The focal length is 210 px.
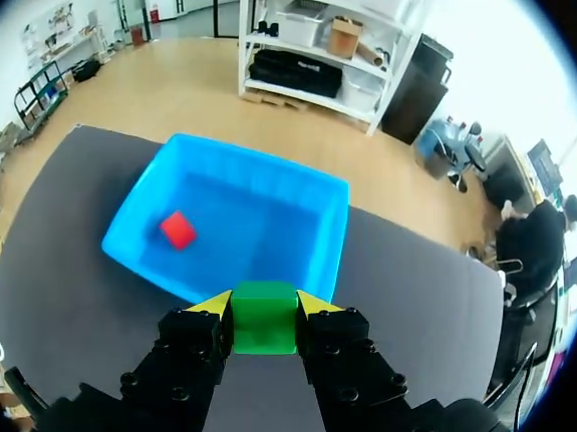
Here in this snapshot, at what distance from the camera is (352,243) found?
282 mm

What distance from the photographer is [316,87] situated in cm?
139.7

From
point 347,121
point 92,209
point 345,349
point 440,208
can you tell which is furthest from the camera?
point 347,121

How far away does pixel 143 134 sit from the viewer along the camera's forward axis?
4.029ft

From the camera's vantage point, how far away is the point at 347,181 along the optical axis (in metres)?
1.290

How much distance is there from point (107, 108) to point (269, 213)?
2294mm

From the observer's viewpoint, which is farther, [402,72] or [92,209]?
[402,72]

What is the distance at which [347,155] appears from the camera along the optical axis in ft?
4.575

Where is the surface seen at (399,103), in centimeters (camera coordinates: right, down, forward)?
(89.5, -88.0, 134.0)

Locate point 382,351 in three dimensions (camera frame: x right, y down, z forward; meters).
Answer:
(0.128, 0.177, 0.218)

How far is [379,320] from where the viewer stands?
9.37 inches

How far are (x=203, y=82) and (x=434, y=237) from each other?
233.4 centimetres

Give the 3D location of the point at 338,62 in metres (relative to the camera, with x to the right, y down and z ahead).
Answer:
(0.441, -1.263, 1.386)

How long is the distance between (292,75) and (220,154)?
1.482 meters

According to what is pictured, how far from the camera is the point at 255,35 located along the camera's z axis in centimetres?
107.4

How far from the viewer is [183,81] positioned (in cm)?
160.6

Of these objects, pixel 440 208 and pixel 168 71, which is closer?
pixel 440 208

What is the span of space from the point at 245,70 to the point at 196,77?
27.76 inches

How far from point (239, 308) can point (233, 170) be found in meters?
0.202

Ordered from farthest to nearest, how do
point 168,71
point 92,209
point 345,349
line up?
point 168,71 > point 92,209 > point 345,349

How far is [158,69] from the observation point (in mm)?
1716

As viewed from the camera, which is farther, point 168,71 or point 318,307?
point 168,71

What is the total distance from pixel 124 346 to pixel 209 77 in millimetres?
2220
